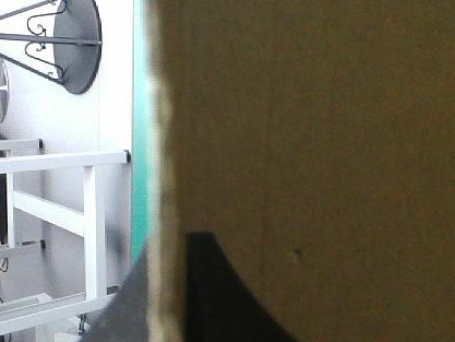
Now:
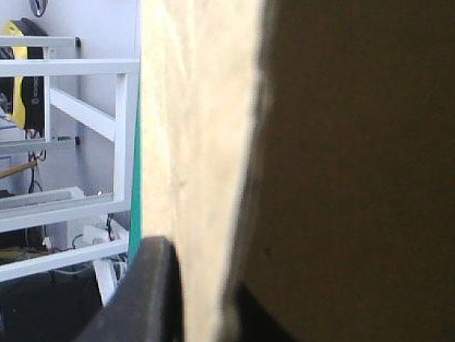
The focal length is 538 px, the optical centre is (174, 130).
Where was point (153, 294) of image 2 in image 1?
on the gripper
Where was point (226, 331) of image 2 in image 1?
on the gripper
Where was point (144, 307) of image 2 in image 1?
on the gripper
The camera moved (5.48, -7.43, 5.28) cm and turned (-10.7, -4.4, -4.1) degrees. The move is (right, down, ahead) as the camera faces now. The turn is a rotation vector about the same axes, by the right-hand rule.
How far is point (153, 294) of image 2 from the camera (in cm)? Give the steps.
In image 1: it moves with the camera, so can't triangulate
Estimated depth: about 9.0 cm
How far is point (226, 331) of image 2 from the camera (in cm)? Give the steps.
In image 1: it moves with the camera, so can't triangulate
Estimated depth: about 7.8 cm
